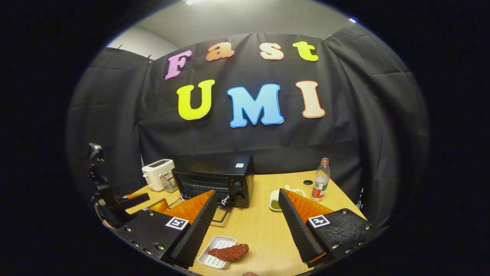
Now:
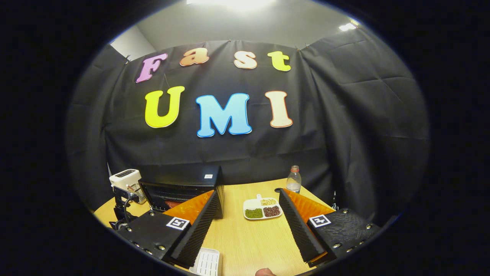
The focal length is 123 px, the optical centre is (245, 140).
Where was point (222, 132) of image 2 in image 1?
[254, 122]
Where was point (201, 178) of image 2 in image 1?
[232, 167]
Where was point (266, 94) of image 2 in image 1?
[297, 84]
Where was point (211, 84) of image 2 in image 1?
[241, 76]
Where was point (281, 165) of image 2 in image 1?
[313, 156]
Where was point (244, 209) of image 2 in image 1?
[270, 200]
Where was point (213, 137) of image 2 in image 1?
[245, 127]
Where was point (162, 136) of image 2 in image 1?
[195, 127]
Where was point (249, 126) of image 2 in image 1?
[281, 116]
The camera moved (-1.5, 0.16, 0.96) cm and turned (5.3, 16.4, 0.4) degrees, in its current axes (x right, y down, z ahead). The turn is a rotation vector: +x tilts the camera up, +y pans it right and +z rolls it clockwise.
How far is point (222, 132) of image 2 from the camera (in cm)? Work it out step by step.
Same point in image 1: (254, 122)
Lens distortion: small
With the camera's turn undone = (254, 122) rotated by (-5.3, -16.4, -0.4) degrees = (218, 133)
Parallax in x = 218 - 222 = -4 px, too small to triangulate
Depth: about 70.4 cm
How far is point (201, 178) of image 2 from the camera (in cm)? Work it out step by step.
Same point in image 1: (232, 167)
Lens distortion: too large to triangulate
Depth: about 39.4 cm
